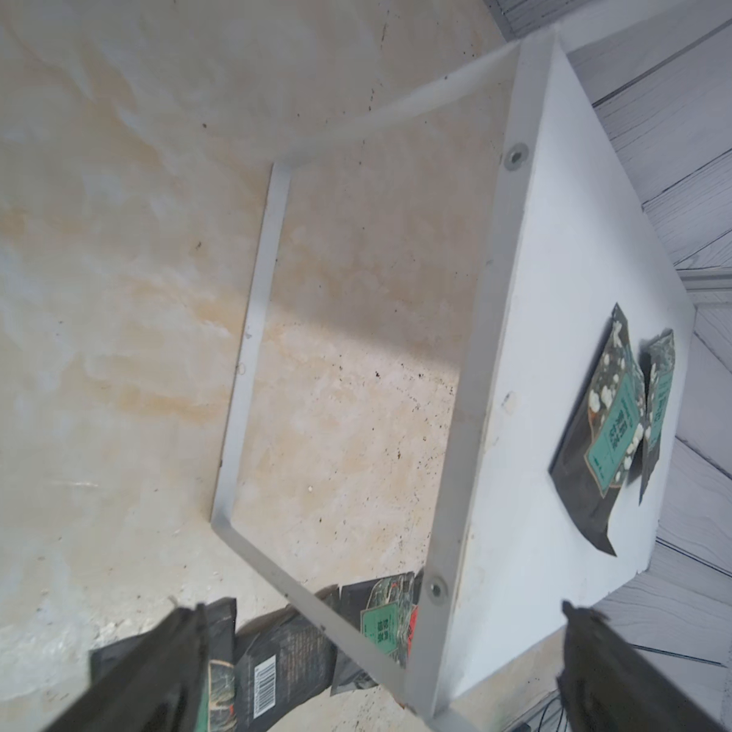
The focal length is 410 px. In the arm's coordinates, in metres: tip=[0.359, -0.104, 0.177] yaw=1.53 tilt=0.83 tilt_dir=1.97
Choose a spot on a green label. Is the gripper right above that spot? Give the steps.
Green label: pixel (609, 451)
Spot straight below the gripper: (144, 458)
Error right in the image ≈ 0.148 m
Error up in the image ≈ 0.009 m
Image right, in the arm's axes = (cos(yaw), sin(yaw)) = (cos(1.53), sin(1.53)) = (0.041, 0.999)
Image up, in the arm's axes = (-sin(yaw), cos(yaw)) = (-0.999, 0.041)
Move = error right × image right + error up × image up = 0.148 × (0.041, 0.999) + 0.009 × (-0.999, 0.041) = (-0.003, 0.148) m
Goal = tip + move = (0.359, -0.104) + (-0.003, 0.148) = (0.356, 0.044) m
Distance to move = √((-0.003)² + 0.148²) = 0.148 m
Lined up (within 0.02 m)? 0.148 ≥ 0.02, so no
